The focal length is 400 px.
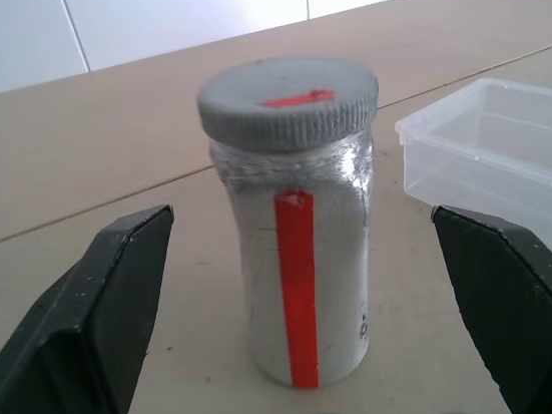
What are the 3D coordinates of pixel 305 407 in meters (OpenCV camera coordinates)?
(0.010, 0.069, 0.138)

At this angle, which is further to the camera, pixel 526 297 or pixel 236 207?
pixel 236 207

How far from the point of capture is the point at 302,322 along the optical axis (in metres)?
0.134

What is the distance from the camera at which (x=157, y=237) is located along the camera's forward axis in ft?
0.290

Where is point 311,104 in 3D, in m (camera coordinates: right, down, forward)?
(0.009, -0.025, 0.096)

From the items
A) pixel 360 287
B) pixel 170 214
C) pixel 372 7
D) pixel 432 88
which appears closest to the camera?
pixel 170 214

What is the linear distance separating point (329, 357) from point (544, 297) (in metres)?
0.089

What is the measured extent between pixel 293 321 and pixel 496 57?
1.420 feet

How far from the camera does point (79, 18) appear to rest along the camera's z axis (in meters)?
0.547

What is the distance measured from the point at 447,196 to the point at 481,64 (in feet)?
0.919

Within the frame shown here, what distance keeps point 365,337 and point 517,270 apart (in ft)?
0.292

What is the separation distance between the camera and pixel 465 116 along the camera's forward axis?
26.9 cm

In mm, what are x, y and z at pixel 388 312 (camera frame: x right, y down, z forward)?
(46, 43, 163)

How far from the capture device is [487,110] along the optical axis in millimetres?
272

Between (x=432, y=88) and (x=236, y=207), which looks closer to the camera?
(x=236, y=207)

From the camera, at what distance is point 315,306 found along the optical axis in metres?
0.130

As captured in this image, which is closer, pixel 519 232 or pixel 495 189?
pixel 519 232

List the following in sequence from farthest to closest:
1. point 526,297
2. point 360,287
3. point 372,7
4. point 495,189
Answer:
point 372,7
point 495,189
point 360,287
point 526,297

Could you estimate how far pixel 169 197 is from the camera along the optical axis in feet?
0.855

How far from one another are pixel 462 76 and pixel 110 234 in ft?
1.349

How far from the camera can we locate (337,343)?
0.141m

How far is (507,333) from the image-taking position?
74mm

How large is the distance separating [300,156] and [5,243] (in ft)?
0.722
